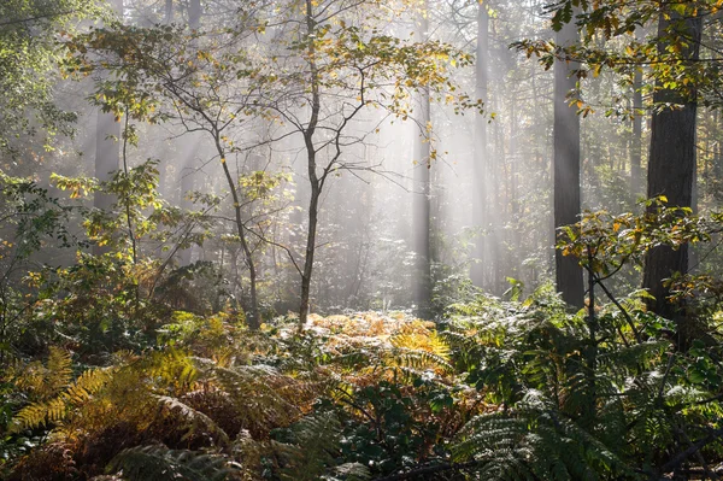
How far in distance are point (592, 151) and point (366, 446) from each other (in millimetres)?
29075

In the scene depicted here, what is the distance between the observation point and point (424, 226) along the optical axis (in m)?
17.4

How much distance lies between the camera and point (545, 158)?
115 ft

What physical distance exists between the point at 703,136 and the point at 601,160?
21.0 ft

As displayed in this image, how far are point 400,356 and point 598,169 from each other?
77.3ft

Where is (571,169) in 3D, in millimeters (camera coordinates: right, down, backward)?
(3883, -1313, -11023)

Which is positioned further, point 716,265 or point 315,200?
point 716,265

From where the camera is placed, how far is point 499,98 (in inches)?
1594

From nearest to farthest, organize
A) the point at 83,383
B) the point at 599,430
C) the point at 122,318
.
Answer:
the point at 599,430 < the point at 83,383 < the point at 122,318

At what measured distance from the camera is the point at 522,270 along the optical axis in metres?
28.9

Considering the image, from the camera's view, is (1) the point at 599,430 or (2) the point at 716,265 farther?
(2) the point at 716,265

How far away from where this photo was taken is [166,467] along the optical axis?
2385 mm

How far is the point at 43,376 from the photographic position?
3.74m

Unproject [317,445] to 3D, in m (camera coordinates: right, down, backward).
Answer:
(-0.19, 0.89, -2.61)

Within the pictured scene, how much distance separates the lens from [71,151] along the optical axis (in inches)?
1211

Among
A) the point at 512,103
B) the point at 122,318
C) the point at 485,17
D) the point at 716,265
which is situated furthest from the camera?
the point at 512,103

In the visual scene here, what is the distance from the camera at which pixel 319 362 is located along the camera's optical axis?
178 inches

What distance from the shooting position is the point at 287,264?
16797 millimetres

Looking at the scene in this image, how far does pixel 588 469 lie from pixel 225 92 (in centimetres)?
892

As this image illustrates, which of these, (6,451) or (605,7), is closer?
(6,451)

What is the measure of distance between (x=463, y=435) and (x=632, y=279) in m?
17.8

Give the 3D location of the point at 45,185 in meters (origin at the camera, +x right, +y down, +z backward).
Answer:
(-15.04, -2.64, -28.39)

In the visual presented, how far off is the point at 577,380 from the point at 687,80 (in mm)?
2953
